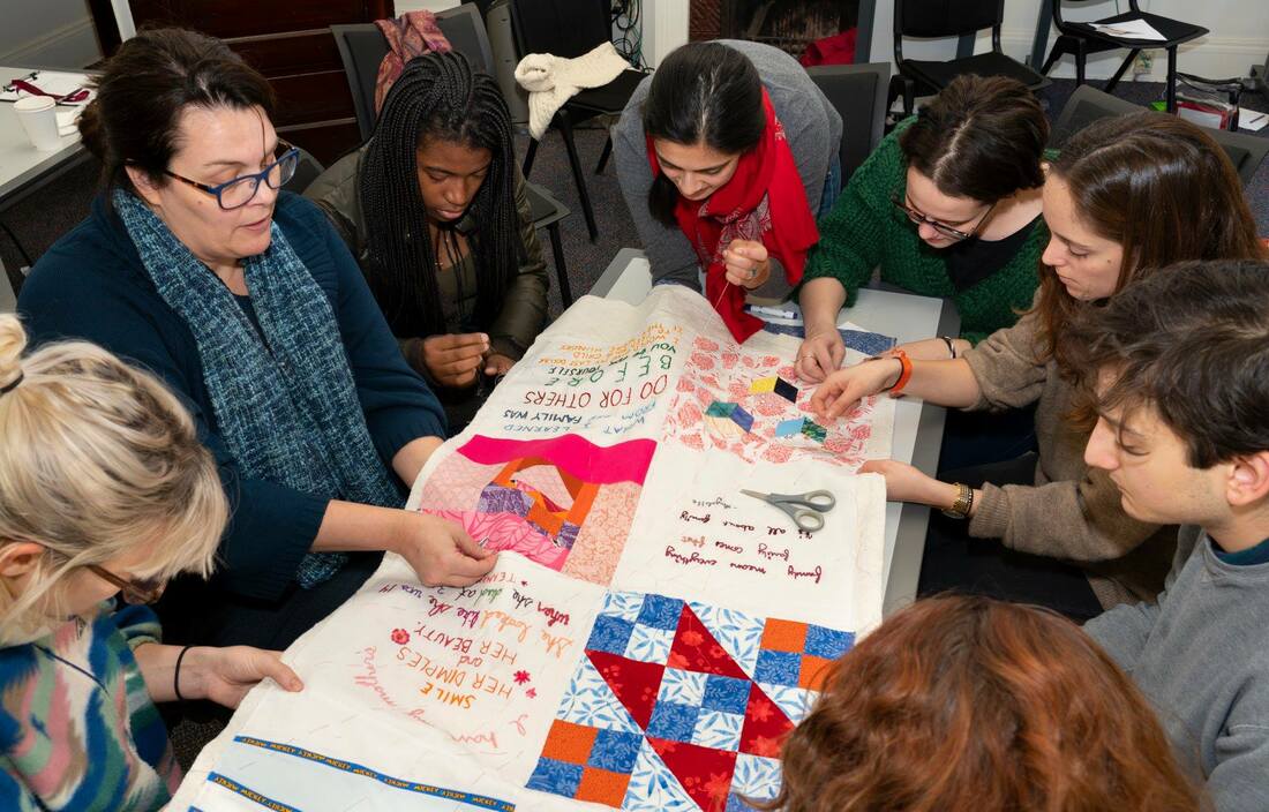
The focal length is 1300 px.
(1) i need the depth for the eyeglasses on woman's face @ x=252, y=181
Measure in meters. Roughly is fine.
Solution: 1.5
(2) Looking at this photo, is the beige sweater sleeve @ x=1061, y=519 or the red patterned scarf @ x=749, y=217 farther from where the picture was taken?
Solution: red patterned scarf
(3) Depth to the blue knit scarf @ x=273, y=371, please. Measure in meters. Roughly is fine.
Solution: 1.7
